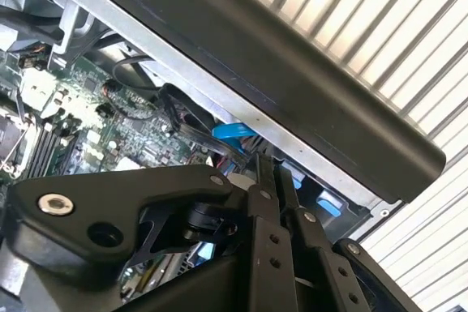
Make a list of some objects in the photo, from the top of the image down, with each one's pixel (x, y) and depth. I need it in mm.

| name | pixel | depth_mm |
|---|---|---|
| black cable | [35, 20] | 223 |
| black cable | [112, 39] | 203 |
| black cable | [130, 60] | 226 |
| black cable | [146, 79] | 317 |
| black cable | [205, 121] | 315 |
| green circuit board | [105, 142] | 353 |

